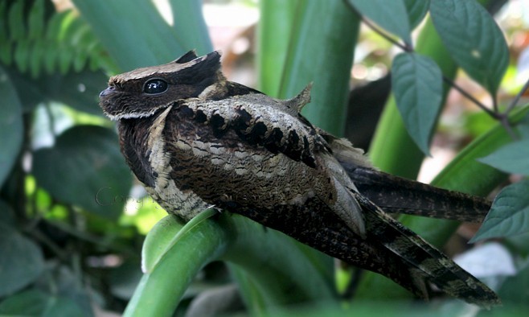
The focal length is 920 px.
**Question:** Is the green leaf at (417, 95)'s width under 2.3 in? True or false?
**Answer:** True.

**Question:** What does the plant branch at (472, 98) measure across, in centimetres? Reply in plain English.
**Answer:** Width-wise, the plant branch at (472, 98) comes in at 0.4 cm.

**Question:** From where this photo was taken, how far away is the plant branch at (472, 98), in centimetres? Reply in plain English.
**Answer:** In this image, the depth of the plant branch at (472, 98) is roughly 76.7 cm.

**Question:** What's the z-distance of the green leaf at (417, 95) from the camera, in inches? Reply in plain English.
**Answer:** From the lens, the green leaf at (417, 95) is about 27.8 in away.

